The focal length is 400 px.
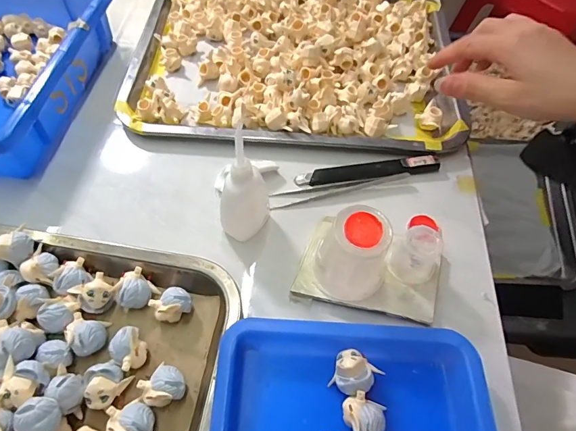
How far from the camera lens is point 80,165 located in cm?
37.7

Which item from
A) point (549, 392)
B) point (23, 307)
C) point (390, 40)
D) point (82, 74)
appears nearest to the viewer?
point (23, 307)

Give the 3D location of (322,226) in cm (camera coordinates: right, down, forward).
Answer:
(2.8, 0.9, 33.8)

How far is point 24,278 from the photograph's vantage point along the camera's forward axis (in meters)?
0.28

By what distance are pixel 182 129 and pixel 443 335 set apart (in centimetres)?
28.7

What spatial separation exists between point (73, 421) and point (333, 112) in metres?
0.33

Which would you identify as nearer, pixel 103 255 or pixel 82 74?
pixel 103 255

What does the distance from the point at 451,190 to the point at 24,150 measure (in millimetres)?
385

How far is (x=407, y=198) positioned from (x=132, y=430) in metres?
0.28

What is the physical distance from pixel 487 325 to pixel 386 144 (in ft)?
0.58

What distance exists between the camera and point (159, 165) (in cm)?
37.8

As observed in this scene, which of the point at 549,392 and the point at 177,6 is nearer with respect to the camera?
the point at 549,392

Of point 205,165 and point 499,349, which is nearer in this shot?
point 499,349

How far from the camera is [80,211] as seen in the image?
1.125 ft

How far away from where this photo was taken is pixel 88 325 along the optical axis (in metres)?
0.27

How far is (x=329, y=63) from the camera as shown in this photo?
17.13 inches

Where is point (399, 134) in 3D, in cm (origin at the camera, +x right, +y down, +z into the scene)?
(11.3, -8.3, 41.2)

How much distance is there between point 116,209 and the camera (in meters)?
0.35

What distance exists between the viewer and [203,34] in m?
0.47

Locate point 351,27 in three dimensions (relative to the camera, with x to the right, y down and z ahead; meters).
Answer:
(0.069, -0.205, 0.441)

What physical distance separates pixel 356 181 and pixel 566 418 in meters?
0.27

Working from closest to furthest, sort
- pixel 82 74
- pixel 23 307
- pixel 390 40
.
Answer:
pixel 23 307
pixel 82 74
pixel 390 40

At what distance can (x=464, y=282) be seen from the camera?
0.33 m
